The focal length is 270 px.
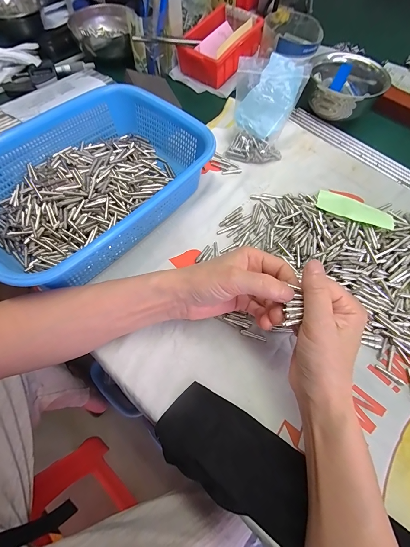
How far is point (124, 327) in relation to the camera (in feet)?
0.858

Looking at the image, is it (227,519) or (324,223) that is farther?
(227,519)

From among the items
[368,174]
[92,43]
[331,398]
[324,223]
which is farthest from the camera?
[92,43]

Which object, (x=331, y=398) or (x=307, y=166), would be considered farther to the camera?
(x=307, y=166)

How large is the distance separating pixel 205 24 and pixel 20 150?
0.402 meters

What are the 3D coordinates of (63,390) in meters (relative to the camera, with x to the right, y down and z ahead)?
(-0.361, 0.298, 0.698)

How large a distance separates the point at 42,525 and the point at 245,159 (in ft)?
1.994

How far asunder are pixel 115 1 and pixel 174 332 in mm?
681

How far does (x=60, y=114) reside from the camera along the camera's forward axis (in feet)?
1.166

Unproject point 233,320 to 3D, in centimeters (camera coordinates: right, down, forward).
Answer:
(3.1, 5.1, 29.6)

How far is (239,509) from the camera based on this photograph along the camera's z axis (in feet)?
0.729

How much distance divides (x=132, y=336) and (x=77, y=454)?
686 mm

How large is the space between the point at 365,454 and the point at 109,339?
9.07 inches

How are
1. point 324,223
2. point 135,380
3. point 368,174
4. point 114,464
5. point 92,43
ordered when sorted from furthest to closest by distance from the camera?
1. point 114,464
2. point 92,43
3. point 368,174
4. point 324,223
5. point 135,380

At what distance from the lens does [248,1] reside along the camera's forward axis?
1.926 feet

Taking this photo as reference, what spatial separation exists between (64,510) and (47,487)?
16.3 cm

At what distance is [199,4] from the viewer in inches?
22.56

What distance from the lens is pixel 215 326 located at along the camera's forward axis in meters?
0.297

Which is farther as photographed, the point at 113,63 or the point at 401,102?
the point at 113,63

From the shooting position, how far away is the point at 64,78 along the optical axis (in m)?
0.480

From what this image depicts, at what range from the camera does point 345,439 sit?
0.623ft

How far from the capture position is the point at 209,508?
1.499ft

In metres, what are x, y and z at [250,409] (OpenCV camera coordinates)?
(0.043, 0.128, 0.257)
